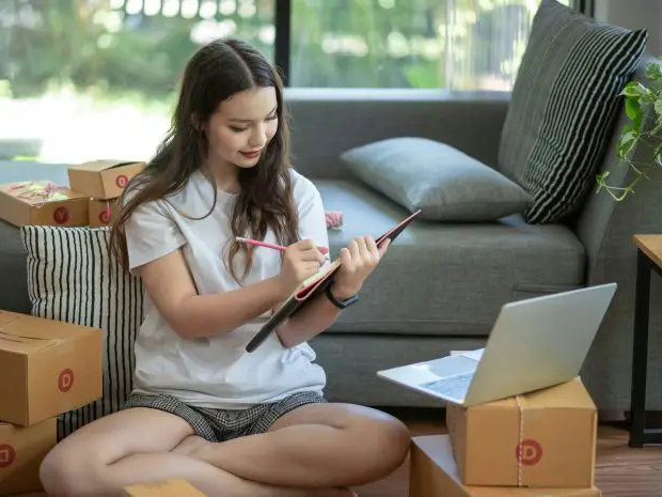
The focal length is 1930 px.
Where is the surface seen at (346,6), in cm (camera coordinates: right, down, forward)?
(4, -68, 541)

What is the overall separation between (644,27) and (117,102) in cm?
154

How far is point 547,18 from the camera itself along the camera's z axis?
4.73 meters

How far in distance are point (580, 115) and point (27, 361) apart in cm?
136

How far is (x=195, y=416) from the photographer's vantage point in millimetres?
3353

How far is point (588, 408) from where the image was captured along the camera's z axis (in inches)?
112

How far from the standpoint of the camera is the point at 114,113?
18.2 ft

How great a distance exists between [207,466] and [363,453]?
0.26m

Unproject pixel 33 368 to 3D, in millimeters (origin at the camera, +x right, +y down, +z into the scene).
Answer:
(-512, 206, 3317)

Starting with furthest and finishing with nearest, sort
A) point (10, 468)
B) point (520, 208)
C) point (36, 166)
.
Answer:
1. point (36, 166)
2. point (520, 208)
3. point (10, 468)

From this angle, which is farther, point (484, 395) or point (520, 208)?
point (520, 208)

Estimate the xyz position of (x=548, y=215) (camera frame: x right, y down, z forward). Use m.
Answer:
(0.47, -0.07, 4.20)

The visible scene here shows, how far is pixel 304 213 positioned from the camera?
11.5ft

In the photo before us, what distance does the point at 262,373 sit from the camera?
3.39 m

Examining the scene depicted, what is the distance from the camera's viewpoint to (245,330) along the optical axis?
3398 millimetres

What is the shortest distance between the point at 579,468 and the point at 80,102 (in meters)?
2.99

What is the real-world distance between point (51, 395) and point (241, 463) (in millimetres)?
392

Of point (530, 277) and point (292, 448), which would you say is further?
point (530, 277)

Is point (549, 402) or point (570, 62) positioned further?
point (570, 62)

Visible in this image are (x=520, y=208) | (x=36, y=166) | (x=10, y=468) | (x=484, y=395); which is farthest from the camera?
(x=36, y=166)

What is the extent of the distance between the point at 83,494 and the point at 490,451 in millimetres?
720

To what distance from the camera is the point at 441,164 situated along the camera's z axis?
434 cm

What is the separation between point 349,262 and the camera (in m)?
3.04
